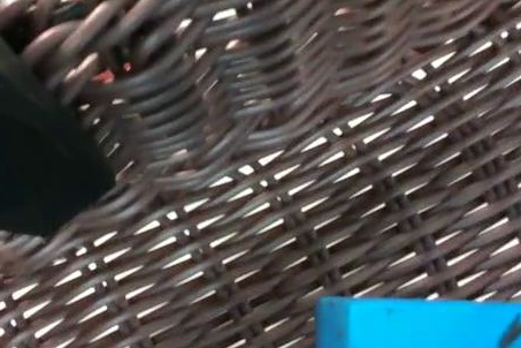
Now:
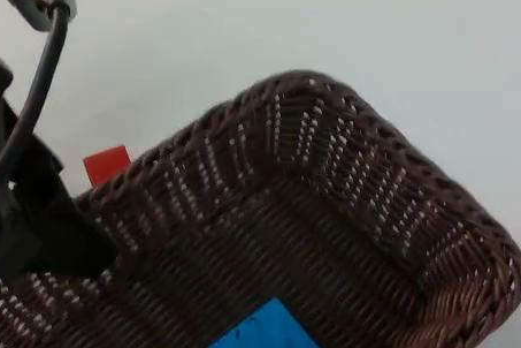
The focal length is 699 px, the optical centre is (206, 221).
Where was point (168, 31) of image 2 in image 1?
out of view
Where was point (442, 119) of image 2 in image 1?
out of view
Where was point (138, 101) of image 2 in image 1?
out of view
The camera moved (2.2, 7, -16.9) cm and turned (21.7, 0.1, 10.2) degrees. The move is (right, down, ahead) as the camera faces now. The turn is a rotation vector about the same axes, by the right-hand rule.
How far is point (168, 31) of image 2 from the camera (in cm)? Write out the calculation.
In image 1: out of view, so can't triangulate
Estimated depth ≈ 54.6 cm
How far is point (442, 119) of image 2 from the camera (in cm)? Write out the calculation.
In image 1: out of view, so can't triangulate
Estimated depth ≈ 50.0 cm
